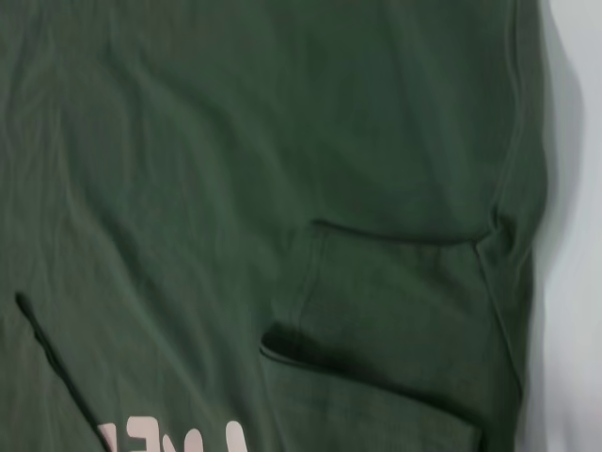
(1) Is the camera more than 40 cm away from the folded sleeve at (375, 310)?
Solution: no
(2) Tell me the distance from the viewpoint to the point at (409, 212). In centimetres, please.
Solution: 24.5
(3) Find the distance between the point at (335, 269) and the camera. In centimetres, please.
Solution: 26.5
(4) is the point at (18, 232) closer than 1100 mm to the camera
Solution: yes
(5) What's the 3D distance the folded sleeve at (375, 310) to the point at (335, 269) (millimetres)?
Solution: 30
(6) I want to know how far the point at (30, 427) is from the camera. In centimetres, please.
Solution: 42.1
